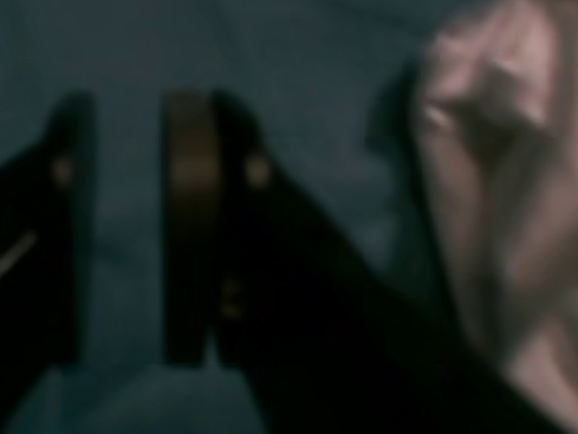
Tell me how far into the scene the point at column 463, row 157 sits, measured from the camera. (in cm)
It's about 19.2 centimetres away.
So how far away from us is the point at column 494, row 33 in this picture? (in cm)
18.4 centimetres.
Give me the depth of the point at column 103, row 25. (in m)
It's about 0.141 metres away.
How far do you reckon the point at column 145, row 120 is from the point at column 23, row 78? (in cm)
roughly 3.0 centimetres
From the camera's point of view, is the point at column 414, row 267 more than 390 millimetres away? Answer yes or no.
no
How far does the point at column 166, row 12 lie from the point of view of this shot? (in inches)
Estimated at 5.8 inches.
